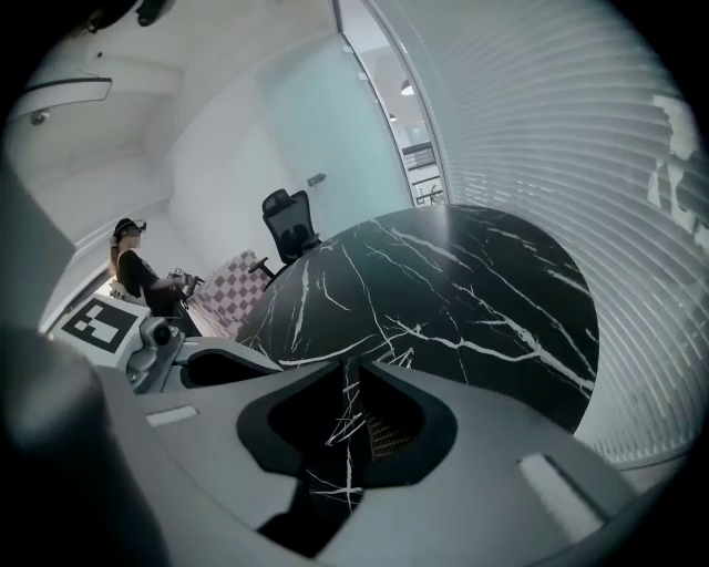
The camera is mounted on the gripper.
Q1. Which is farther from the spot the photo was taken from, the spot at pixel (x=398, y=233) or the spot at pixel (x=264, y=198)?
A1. The spot at pixel (x=264, y=198).

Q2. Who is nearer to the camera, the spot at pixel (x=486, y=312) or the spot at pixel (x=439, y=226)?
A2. The spot at pixel (x=486, y=312).

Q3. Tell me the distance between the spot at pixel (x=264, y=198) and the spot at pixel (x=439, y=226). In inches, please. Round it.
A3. 76 inches.

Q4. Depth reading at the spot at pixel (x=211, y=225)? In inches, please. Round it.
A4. 71 inches.

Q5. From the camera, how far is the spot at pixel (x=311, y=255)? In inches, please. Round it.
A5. 26 inches.

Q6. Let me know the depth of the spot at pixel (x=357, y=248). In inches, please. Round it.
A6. 21 inches.

